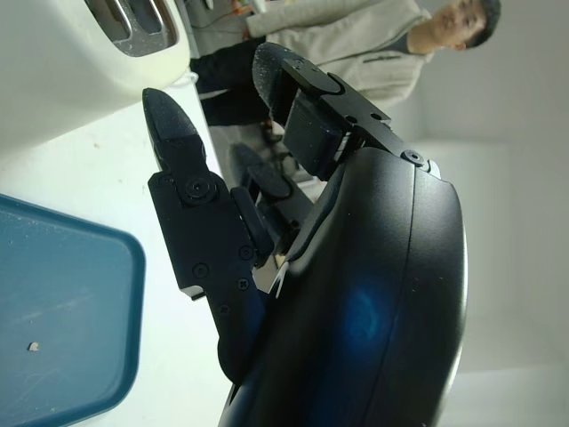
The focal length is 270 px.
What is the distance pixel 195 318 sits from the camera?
1.370ft

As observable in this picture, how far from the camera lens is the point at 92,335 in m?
0.253

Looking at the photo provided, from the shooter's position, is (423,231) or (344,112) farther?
(344,112)

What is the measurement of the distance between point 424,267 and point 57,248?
0.288 m

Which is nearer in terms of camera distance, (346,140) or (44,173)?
(346,140)

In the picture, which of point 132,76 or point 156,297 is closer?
point 132,76

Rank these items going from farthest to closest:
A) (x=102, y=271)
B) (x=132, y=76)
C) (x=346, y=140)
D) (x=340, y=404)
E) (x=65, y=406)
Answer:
1. (x=102, y=271)
2. (x=65, y=406)
3. (x=132, y=76)
4. (x=346, y=140)
5. (x=340, y=404)

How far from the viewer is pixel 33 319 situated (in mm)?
208

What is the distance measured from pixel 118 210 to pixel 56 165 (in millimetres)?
77

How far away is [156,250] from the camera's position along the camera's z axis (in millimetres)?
358

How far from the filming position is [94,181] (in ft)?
0.925

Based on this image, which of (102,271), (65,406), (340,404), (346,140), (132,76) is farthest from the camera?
(102,271)

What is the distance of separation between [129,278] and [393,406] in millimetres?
324

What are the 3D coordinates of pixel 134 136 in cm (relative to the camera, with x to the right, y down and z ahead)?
(-18.3, -9.4, 34.8)

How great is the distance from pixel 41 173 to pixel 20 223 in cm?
4.9

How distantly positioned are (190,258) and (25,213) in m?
0.230

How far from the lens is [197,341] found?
0.414m

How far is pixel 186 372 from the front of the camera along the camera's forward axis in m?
0.376

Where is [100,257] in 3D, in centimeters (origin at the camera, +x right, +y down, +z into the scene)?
(-18.1, 5.0, 27.5)

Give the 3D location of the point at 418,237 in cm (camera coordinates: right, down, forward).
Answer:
(3.2, 0.7, 6.0)

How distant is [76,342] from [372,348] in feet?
0.948

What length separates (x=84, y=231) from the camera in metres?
0.263

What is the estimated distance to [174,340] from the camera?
36.4 cm
